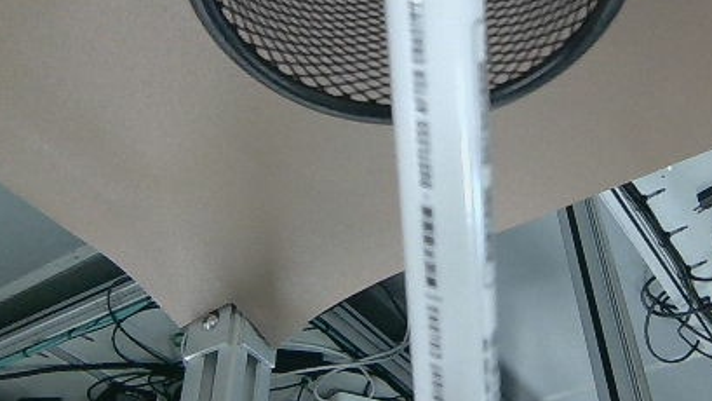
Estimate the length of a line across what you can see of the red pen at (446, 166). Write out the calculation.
Physical size ~ 1.3 cm
Edge pixels: (397, 170), (488, 164)
Size in pixels = sqrt((488 - 397)**2 + (170 - 164)**2) = 91 px
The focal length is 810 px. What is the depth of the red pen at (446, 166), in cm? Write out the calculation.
Depth = focal length * physical size / size in pixels = 810 * 1.3 / 91 = 11.6 cm
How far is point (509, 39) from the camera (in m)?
0.196
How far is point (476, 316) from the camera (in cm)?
11.8
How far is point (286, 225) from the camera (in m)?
0.375
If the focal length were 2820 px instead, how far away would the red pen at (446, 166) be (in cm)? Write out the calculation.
Depth = focal length * physical size / size in pixels = 2820 * 1.3 / 91 = 40.3 cm
